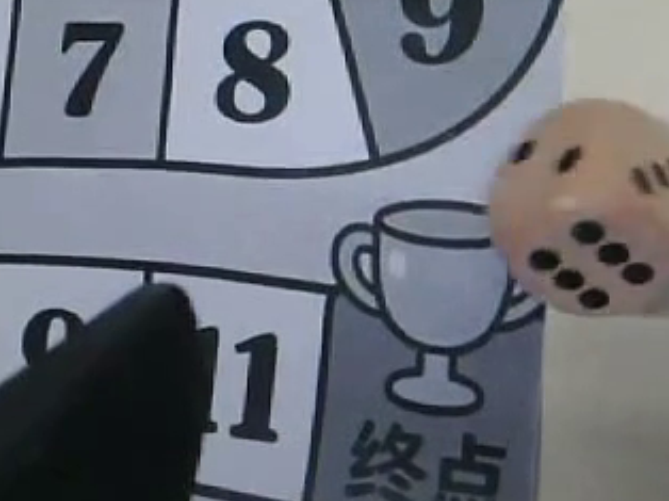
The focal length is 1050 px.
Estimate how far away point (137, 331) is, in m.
0.103
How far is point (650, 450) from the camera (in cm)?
20.3
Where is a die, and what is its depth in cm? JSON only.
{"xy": [601, 205], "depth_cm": 17.8}
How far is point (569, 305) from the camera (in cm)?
19.5
